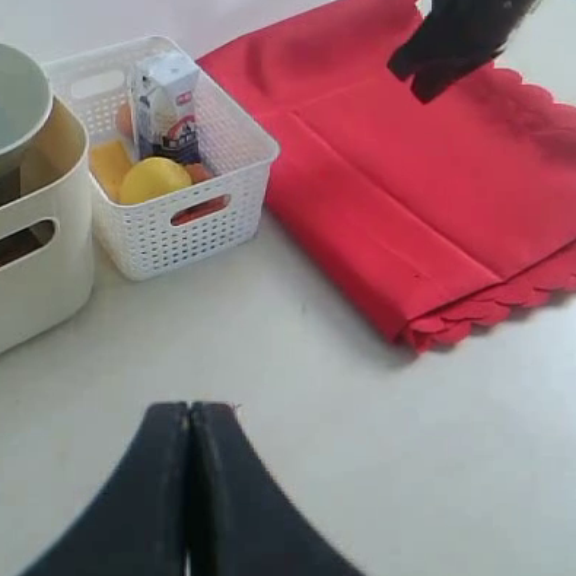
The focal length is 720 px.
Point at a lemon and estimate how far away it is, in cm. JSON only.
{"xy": [153, 178], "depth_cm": 58.2}
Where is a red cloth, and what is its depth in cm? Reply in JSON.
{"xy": [477, 201], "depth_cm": 63.2}
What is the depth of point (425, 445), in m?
0.474
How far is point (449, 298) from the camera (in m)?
0.547
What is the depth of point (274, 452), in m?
0.471
